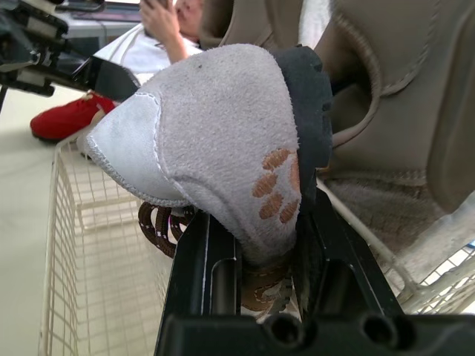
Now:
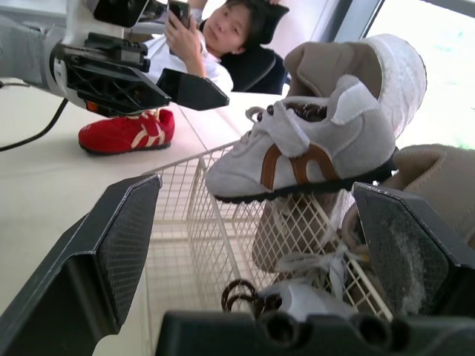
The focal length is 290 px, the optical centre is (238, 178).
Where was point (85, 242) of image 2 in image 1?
on the gripper
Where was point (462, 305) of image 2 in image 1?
on the gripper
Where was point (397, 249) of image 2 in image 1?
on the gripper
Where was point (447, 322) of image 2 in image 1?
on the gripper
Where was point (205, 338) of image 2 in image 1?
on the gripper
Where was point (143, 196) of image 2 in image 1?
on the gripper
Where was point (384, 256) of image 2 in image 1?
on the gripper
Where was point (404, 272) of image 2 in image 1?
on the gripper
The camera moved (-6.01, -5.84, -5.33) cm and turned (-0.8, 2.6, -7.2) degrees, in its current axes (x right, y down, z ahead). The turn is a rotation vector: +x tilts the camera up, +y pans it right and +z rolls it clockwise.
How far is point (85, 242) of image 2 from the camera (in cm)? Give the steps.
Same point in image 1: it moves with the camera, so can't triangulate
Depth ≈ 6.1 cm
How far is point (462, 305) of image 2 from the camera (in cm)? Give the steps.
Same point in image 1: it moves with the camera, so can't triangulate
Depth ≈ 5.9 cm
